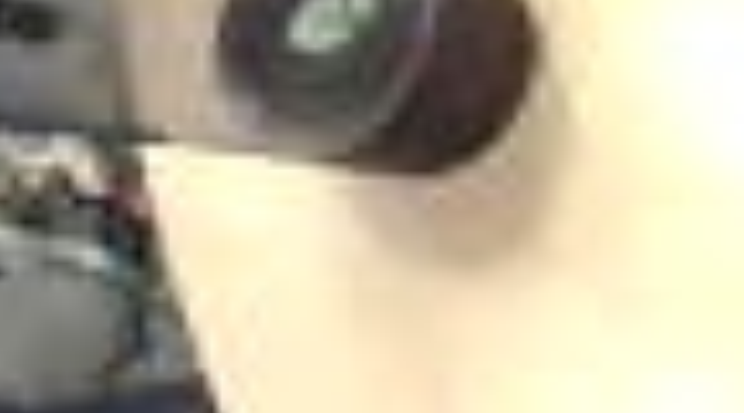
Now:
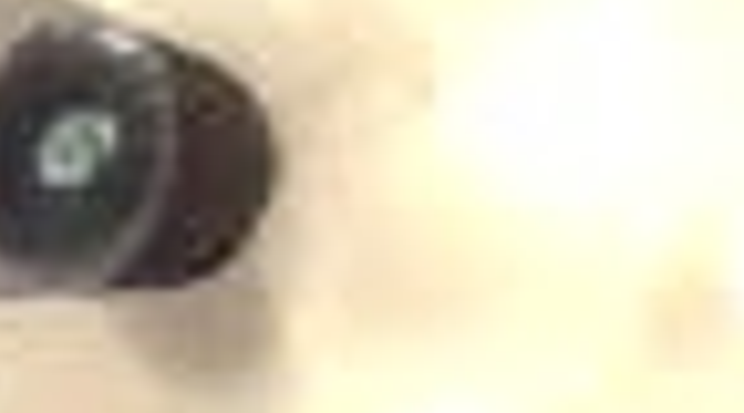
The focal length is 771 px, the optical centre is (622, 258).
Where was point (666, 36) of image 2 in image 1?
out of view
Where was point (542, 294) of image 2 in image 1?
out of view
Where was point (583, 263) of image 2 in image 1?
out of view
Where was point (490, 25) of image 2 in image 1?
out of view
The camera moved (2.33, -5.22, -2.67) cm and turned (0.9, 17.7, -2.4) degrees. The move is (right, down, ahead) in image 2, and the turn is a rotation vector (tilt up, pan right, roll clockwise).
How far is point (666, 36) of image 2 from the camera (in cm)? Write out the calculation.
Same point in image 1: out of view, so can't triangulate
Depth by eye ≈ 36.1 cm
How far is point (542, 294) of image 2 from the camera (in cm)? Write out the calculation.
Same point in image 1: out of view, so can't triangulate
Depth by eye ≈ 36.2 cm
